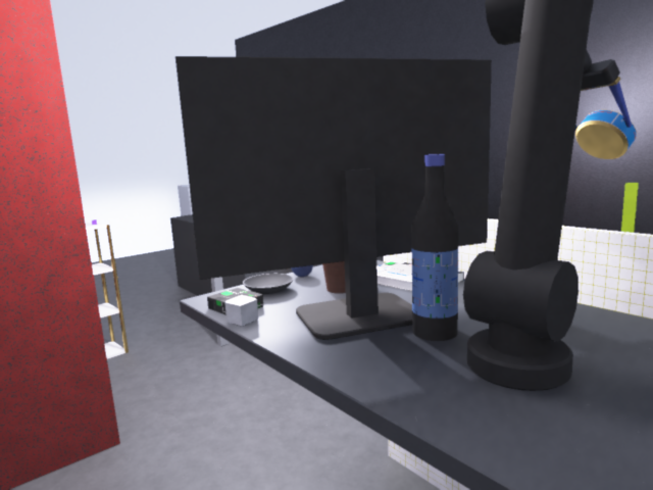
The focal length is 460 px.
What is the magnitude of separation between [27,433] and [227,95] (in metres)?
1.465

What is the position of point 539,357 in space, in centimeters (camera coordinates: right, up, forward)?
(28.1, -14.9, 60.6)

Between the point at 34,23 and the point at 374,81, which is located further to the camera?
the point at 34,23

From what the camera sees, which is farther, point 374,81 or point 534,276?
point 374,81

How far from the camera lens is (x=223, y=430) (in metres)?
1.809

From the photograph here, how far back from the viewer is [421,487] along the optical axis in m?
1.455

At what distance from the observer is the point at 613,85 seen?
0.691m

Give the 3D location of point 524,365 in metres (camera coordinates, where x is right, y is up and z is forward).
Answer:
(0.254, -0.155, 0.587)

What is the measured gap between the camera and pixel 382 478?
1.504 m

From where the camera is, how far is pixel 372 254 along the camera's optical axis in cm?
83.8

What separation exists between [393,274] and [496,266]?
1.561 ft

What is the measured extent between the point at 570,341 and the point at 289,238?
0.491 metres

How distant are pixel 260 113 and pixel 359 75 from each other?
188 mm

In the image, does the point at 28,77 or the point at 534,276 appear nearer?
the point at 534,276

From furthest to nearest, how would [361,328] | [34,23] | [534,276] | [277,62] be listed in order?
[34,23]
[361,328]
[277,62]
[534,276]

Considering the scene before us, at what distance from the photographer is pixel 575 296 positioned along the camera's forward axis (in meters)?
0.621

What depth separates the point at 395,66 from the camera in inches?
32.09

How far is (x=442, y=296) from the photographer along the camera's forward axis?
0.740 meters

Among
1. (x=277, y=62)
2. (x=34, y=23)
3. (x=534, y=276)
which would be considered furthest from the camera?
(x=34, y=23)

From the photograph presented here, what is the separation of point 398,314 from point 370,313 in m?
0.051

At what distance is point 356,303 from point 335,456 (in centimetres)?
100.5

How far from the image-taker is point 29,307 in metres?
1.504

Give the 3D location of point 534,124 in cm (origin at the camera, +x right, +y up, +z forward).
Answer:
(26.5, 15.4, 58.5)
